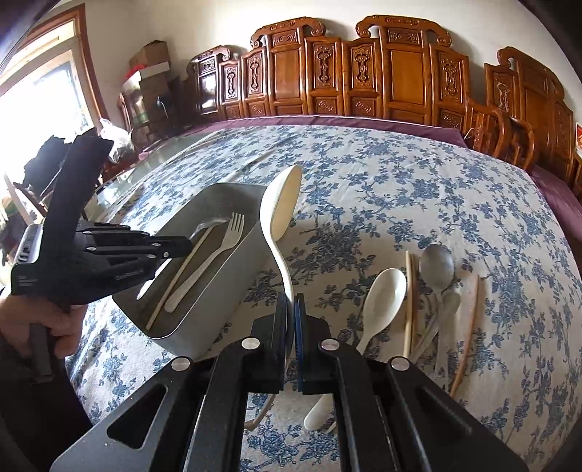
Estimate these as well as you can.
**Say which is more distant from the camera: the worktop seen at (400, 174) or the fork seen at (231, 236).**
The worktop.

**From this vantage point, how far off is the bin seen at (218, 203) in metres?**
0.303 metres.

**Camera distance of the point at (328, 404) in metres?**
0.136 metres.

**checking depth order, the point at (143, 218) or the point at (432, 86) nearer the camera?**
The point at (143, 218).

